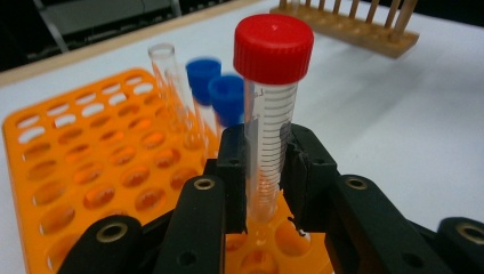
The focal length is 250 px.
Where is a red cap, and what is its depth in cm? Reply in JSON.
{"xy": [274, 37], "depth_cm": 5.0}
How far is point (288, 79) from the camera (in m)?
0.05
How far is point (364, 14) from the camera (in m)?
0.46
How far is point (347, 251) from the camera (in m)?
0.07
